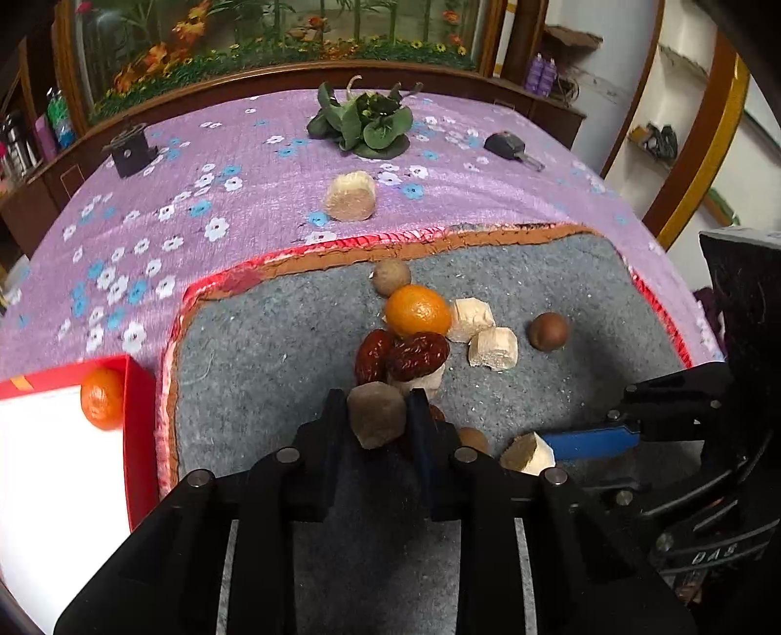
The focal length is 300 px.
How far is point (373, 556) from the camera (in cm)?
10.1
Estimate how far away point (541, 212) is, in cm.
25.9
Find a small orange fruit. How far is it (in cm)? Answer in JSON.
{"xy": [413, 307], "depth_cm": 14.3}
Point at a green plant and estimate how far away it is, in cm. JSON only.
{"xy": [370, 126], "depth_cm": 28.6}
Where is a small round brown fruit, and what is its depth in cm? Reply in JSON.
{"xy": [549, 331], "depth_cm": 15.2}
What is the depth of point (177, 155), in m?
0.303
